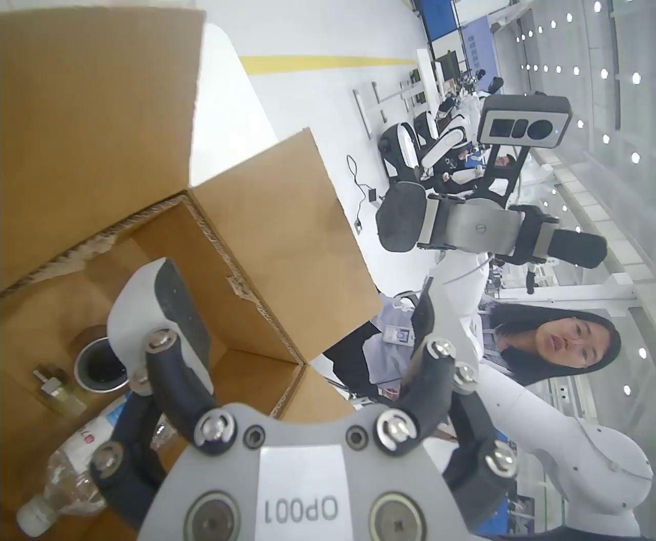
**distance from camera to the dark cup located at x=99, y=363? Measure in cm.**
about 21.3 centimetres

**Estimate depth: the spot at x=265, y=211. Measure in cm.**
about 23.2 centimetres

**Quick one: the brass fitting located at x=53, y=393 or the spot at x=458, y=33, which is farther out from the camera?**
the spot at x=458, y=33

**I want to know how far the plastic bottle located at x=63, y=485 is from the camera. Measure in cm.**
about 19.2 centimetres

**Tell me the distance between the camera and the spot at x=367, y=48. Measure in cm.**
about 272.1 centimetres

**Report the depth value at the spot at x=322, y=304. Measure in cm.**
about 28.6 centimetres

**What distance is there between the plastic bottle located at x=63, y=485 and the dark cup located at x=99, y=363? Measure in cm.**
about 11.7 centimetres

